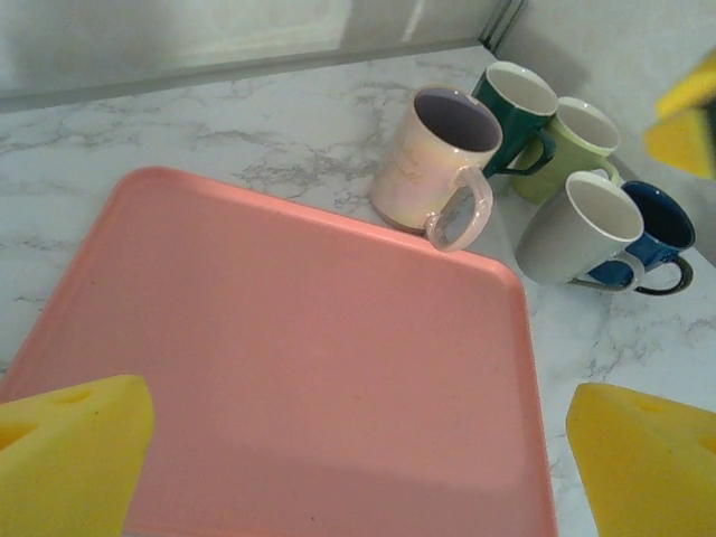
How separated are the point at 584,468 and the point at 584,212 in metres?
0.411

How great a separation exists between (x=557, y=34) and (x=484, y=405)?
0.635 metres

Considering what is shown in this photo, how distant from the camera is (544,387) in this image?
1.284 ft

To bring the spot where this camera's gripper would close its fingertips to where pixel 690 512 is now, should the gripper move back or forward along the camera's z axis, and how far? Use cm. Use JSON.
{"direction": "back", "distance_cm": 3.4}

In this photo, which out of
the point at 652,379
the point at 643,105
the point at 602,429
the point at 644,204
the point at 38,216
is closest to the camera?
the point at 602,429

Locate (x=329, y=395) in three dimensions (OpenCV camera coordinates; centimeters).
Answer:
(-2.0, 9.6, 32.7)

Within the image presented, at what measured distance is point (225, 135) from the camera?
44.2 centimetres

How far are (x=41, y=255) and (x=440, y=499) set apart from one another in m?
0.341

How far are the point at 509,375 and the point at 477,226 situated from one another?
13.5cm

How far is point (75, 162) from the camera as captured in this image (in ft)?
1.223

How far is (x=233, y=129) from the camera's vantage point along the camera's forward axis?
45.0cm

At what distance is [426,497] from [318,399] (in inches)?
4.03

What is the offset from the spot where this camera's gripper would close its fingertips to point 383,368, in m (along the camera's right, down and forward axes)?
(0.020, 0.052, 0.257)

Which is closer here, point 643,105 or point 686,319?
point 686,319

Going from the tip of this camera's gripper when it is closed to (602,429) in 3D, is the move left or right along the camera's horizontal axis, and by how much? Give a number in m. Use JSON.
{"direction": "right", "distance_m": 0.046}

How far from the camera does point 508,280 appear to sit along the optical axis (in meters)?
0.440

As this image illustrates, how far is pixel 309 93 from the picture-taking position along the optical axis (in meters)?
0.519

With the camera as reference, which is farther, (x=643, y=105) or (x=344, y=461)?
(x=643, y=105)

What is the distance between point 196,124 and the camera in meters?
0.438

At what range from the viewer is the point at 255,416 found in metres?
0.303

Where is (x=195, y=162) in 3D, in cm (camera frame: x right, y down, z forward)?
(-15.2, -9.8, 41.2)

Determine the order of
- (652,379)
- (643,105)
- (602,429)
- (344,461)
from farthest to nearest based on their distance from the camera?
(643,105) → (652,379) → (344,461) → (602,429)

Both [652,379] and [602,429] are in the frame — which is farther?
[652,379]

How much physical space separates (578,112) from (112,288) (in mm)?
504

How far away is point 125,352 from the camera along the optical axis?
300mm

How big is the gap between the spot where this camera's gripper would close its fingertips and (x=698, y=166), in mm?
207

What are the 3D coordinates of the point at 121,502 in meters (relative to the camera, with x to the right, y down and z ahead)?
(-0.046, 0.046, 0.085)
